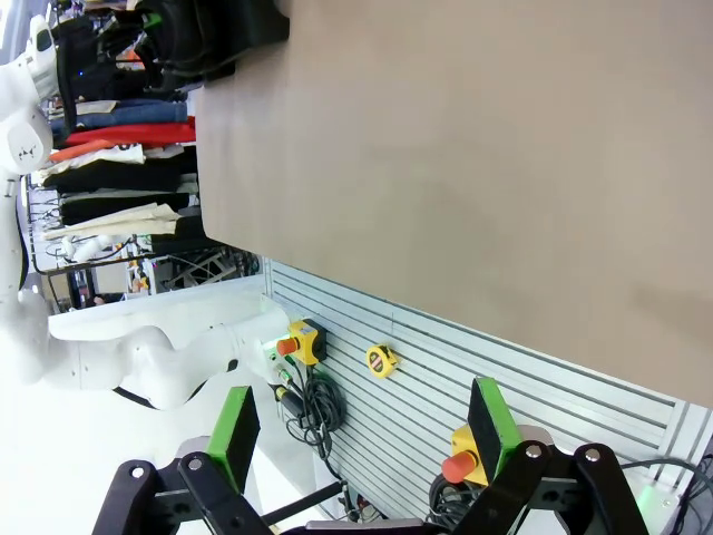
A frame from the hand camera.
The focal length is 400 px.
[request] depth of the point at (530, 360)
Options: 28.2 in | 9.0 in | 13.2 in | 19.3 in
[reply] 19.3 in
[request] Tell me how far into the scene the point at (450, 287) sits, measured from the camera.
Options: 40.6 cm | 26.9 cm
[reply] 40.6 cm
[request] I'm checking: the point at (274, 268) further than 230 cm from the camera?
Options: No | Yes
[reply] No
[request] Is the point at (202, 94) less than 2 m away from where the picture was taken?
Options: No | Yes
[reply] Yes
